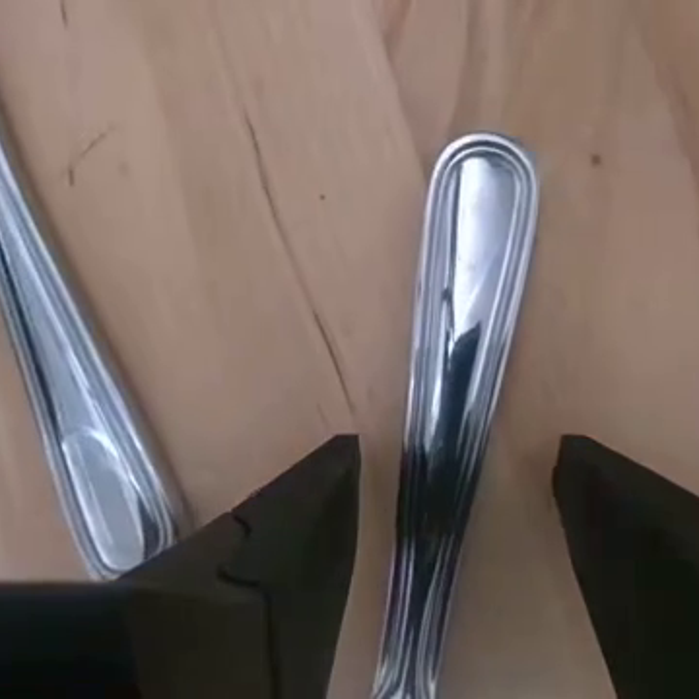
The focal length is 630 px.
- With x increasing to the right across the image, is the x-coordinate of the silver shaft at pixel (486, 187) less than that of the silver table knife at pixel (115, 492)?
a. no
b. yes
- a. no
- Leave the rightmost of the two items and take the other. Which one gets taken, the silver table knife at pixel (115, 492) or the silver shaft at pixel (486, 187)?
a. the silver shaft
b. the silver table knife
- b. the silver table knife
